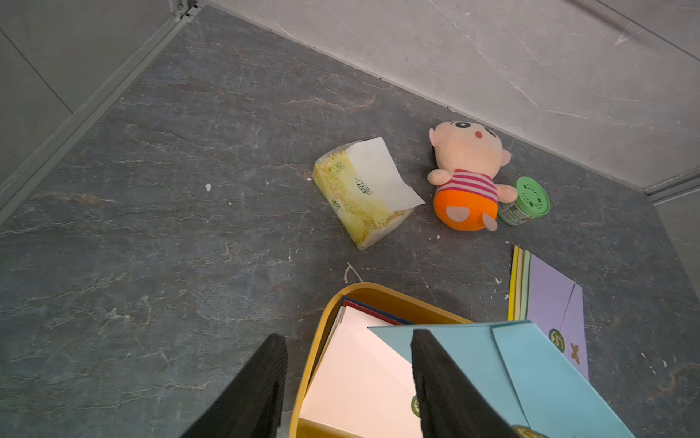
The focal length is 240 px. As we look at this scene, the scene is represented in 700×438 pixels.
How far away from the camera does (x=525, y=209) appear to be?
39.9 centimetres

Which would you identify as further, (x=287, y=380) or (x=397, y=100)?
(x=397, y=100)

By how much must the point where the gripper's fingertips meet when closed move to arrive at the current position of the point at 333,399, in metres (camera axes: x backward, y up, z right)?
(-0.131, -0.114, -0.015)

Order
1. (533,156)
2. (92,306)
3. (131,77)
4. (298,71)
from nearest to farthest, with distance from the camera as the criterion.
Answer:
1. (92,306)
2. (131,77)
3. (298,71)
4. (533,156)

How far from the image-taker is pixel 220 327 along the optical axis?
0.843 ft

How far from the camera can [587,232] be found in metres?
0.49

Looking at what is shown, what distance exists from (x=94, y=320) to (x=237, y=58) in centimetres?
39.4

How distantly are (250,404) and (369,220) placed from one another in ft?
0.83

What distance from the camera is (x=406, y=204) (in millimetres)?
329

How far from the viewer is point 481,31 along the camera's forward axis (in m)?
0.44

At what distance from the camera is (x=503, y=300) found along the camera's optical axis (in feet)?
1.22

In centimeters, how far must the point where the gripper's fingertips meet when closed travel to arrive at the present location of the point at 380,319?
14.6

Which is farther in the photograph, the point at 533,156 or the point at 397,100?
the point at 533,156

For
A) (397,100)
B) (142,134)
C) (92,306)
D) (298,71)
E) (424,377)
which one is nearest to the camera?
(424,377)

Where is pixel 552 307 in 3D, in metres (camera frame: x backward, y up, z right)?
(-0.381, -0.143, 0.315)

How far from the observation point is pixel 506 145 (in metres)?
0.54

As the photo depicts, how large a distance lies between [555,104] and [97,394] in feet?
2.65

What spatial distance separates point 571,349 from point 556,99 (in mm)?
448

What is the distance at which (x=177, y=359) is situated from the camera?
0.777ft

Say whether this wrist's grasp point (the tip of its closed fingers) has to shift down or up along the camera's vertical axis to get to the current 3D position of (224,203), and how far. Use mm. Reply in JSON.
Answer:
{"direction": "up", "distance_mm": 58}

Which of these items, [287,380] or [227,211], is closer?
[287,380]

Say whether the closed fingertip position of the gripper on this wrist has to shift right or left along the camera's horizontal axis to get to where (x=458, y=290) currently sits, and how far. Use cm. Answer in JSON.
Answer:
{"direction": "right", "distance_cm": 15.8}

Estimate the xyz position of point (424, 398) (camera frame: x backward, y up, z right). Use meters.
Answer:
(-0.084, -0.061, 0.026)

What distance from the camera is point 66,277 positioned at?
0.24m

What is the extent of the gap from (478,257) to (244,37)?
0.54 meters

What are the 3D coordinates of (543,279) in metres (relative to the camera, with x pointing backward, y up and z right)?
(-0.402, -0.108, 0.319)

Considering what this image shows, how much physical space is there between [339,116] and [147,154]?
0.28 meters
